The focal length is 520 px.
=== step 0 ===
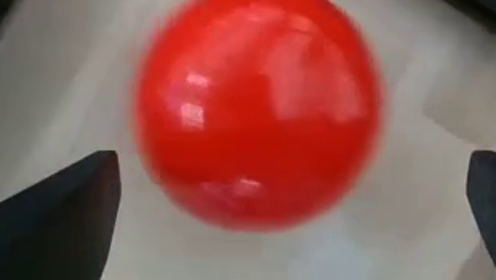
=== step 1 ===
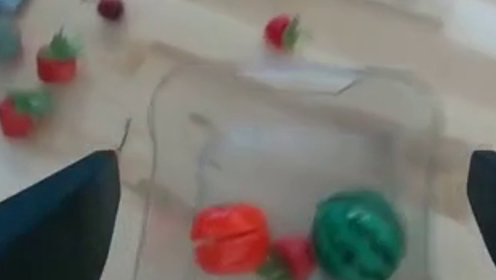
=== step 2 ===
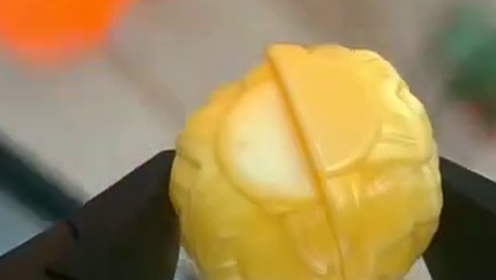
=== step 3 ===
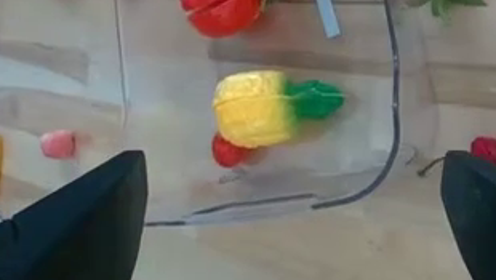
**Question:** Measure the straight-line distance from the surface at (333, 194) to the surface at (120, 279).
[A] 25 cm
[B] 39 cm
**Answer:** A

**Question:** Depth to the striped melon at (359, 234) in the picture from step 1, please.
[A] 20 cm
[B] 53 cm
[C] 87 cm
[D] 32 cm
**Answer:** D

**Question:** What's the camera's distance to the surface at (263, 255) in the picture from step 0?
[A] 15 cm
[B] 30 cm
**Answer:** A

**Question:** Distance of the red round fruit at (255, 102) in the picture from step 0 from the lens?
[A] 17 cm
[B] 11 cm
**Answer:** B

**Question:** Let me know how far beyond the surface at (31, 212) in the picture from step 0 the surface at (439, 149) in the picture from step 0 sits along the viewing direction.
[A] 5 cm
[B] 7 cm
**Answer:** B

